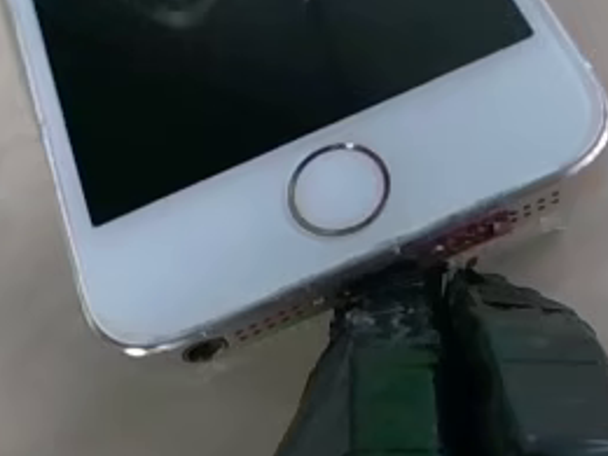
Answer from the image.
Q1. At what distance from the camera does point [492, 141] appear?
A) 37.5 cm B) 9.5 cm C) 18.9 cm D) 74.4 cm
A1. B

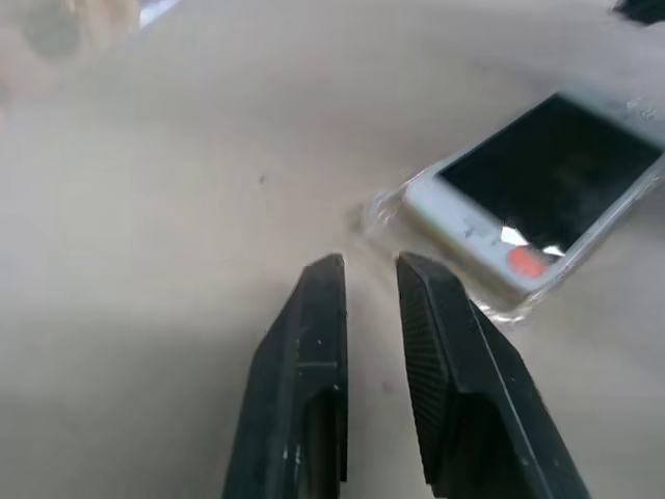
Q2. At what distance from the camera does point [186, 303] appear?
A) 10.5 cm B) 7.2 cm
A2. A

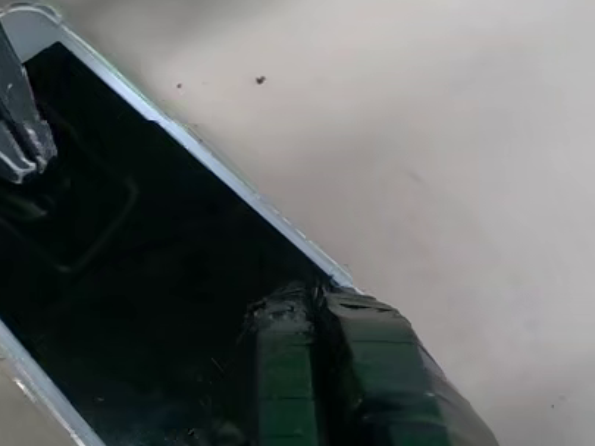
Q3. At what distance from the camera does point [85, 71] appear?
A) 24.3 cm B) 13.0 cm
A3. B

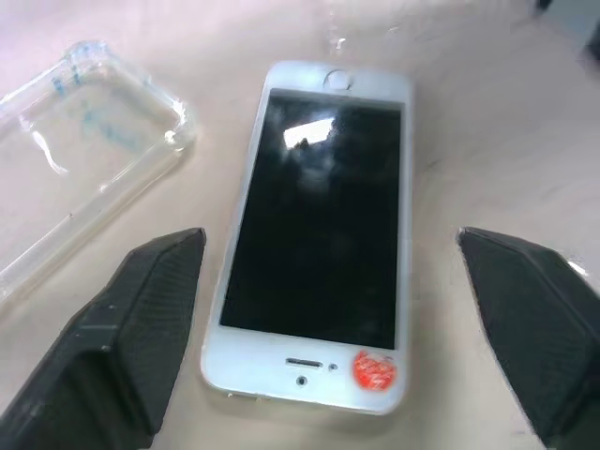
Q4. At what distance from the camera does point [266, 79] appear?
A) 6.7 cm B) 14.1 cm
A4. B

